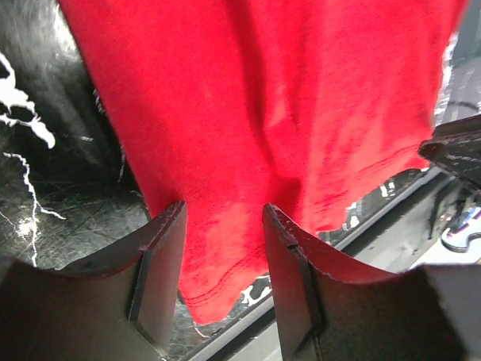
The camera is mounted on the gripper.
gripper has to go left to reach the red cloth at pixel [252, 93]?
No
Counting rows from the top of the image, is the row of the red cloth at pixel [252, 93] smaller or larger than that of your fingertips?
Smaller
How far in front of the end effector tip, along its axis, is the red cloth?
About 45 mm
